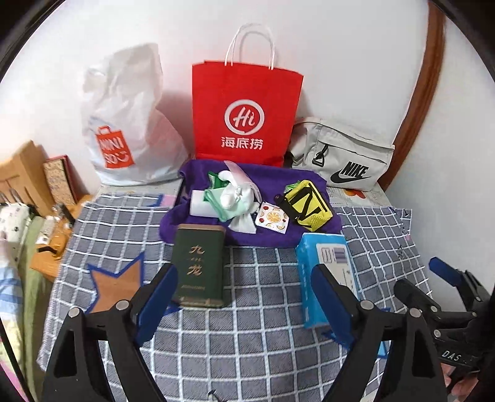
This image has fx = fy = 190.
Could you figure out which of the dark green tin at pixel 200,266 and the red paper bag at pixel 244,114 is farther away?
The red paper bag.
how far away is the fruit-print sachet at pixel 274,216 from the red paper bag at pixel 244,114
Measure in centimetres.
22.7 centimetres.
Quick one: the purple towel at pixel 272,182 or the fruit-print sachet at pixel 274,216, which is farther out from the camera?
The purple towel.
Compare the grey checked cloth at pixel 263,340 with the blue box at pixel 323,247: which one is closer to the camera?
The grey checked cloth.
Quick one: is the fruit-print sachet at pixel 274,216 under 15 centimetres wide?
Yes.
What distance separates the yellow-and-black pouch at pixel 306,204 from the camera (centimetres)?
38.7 centimetres.
